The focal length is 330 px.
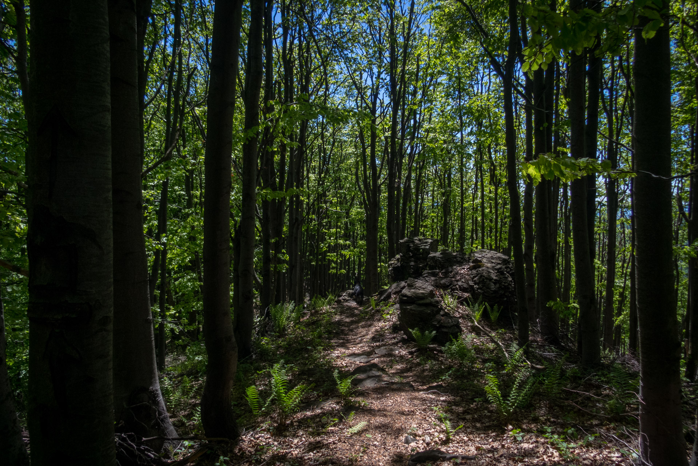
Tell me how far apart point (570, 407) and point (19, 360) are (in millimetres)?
10536

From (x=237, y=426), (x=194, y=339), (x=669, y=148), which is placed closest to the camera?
(x=669, y=148)

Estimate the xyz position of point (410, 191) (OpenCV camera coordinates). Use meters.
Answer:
(3.71, -2.50, 20.22)

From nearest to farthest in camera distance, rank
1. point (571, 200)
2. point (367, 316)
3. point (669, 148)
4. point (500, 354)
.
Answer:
point (669, 148)
point (571, 200)
point (500, 354)
point (367, 316)

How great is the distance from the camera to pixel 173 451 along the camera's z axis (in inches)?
113

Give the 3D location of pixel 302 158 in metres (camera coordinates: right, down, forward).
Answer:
(-1.83, -2.95, 13.19)

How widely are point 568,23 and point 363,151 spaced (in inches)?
482

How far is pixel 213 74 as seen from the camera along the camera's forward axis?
11.1 feet

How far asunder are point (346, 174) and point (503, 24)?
13523mm

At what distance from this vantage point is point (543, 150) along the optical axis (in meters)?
5.99

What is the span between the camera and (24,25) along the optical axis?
3.91 meters

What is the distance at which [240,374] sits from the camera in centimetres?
602

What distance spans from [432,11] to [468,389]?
42.8 feet

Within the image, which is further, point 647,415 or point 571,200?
point 571,200

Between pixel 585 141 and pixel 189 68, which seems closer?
pixel 585 141

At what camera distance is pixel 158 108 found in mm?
9750

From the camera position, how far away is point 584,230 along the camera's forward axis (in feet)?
16.5

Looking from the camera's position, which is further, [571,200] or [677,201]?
[677,201]

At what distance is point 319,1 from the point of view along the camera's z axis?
31.5ft

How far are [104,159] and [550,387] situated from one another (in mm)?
5276

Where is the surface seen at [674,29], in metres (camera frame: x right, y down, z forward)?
(6.79, -4.24, 6.96)

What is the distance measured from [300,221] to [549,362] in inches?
371

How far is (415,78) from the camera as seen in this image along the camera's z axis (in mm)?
15266
